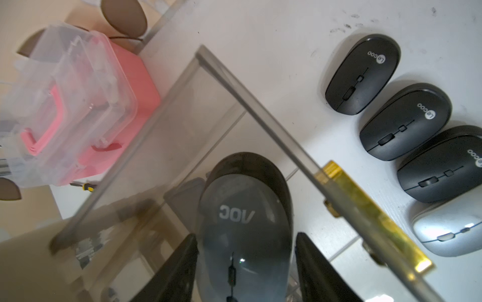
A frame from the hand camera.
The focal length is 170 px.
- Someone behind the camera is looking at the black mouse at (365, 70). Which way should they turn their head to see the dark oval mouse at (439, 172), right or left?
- right
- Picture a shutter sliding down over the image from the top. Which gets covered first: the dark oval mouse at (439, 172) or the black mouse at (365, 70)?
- the black mouse
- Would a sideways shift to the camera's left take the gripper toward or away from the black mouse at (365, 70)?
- away from
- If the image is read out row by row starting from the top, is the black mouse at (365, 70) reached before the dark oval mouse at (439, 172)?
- yes
